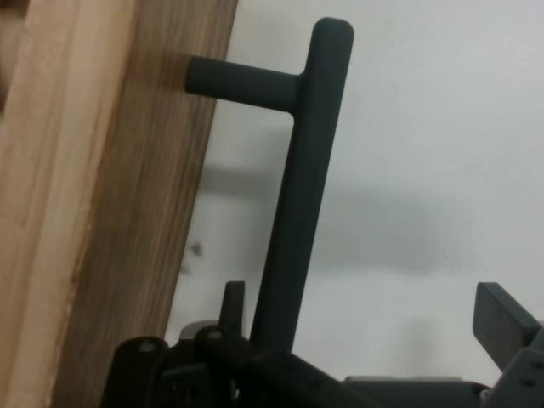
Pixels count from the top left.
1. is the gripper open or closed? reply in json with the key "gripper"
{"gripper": "open"}
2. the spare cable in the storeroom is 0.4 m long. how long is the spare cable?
the spare cable is 0.4 m long.
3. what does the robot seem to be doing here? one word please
grasping
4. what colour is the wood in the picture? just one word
brown
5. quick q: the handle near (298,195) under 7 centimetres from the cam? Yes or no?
no
